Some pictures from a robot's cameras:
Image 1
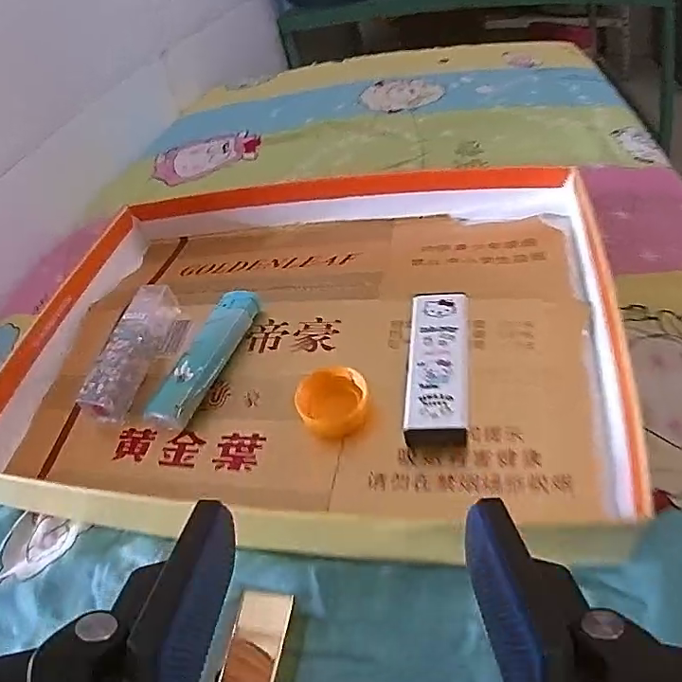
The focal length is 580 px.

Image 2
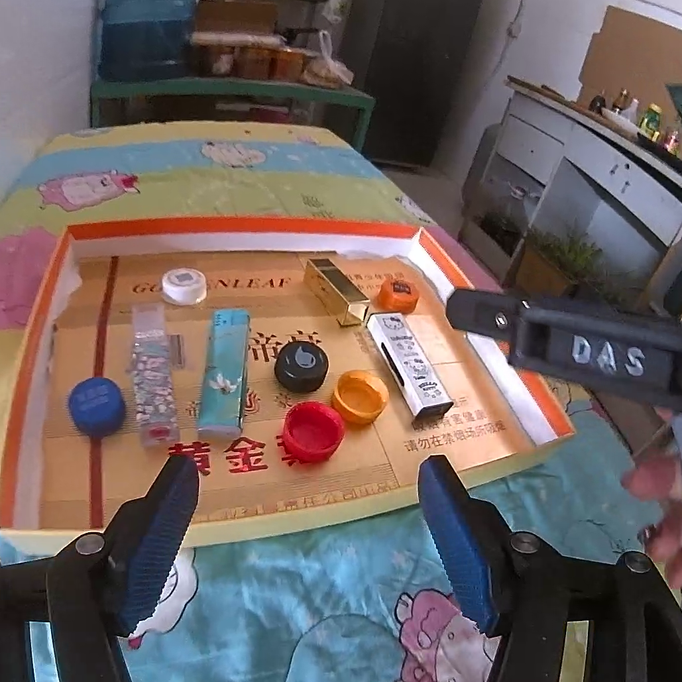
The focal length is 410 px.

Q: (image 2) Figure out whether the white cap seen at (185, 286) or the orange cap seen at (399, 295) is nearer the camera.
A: Looks like the white cap.
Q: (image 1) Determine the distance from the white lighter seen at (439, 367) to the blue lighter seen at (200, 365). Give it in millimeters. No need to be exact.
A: My estimate is 111mm.
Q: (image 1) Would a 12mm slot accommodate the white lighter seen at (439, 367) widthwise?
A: no
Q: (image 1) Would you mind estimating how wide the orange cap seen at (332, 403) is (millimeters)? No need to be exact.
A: It's about 32mm across.
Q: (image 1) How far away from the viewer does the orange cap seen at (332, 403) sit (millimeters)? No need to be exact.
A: 248mm.
